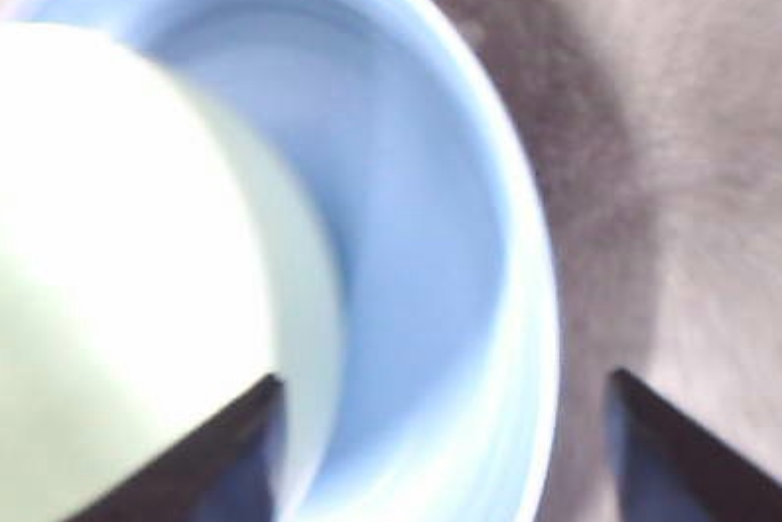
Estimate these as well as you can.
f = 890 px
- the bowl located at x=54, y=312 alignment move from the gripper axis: left: 10.4 centimetres, then down: 4.5 centimetres
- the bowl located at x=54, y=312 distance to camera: 23.8 centimetres
